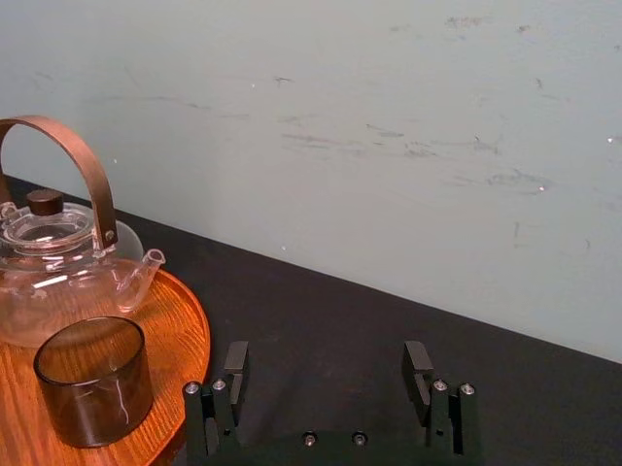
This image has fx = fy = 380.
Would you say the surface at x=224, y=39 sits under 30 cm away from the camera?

Nope.

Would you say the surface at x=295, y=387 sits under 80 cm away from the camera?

Yep.

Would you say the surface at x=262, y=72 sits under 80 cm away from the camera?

Yep.

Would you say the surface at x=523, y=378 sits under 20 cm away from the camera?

Nope.

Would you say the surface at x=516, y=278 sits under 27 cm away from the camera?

Nope.

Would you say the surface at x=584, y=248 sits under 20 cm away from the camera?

Nope.

